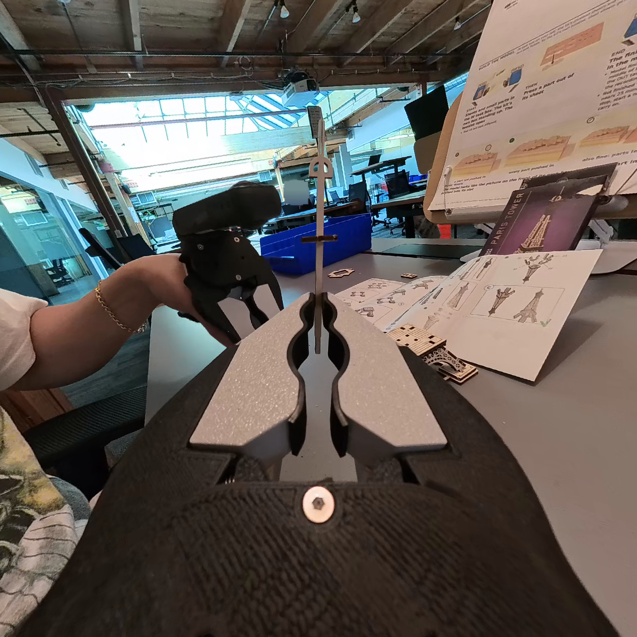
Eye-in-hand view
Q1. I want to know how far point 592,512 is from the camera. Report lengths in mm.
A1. About 135 millimeters from the camera.

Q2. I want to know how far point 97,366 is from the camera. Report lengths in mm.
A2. About 343 millimeters from the camera.

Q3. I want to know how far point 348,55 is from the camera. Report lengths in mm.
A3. About 4748 millimeters from the camera.

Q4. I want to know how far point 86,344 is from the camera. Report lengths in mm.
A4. About 312 millimeters from the camera.

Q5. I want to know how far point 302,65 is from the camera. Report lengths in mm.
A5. About 4931 millimeters from the camera.

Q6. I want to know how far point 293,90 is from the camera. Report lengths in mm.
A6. About 4573 millimeters from the camera.

